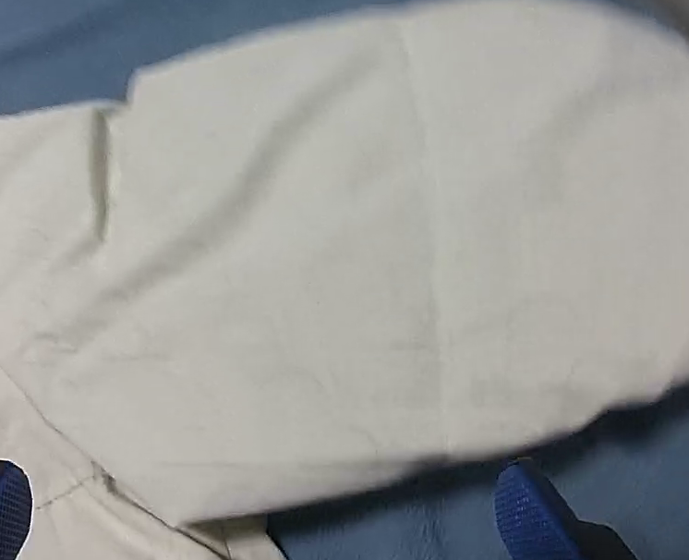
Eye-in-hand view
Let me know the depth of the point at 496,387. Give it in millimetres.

158 mm.

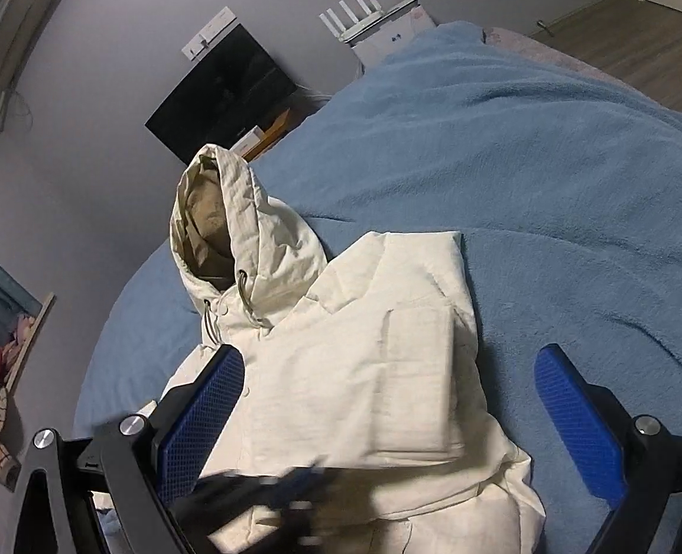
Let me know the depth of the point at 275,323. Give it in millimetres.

462 mm.

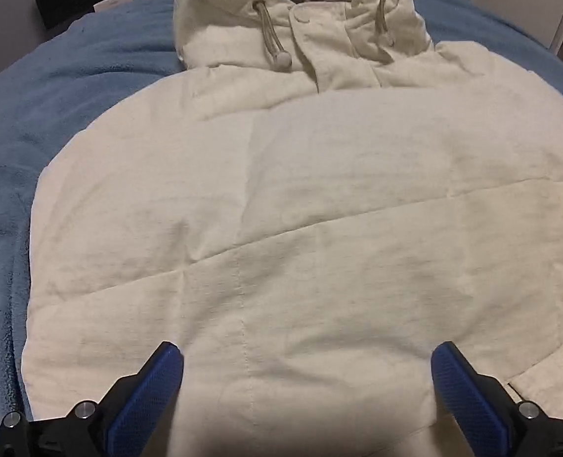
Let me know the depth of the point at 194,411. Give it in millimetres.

92 mm.

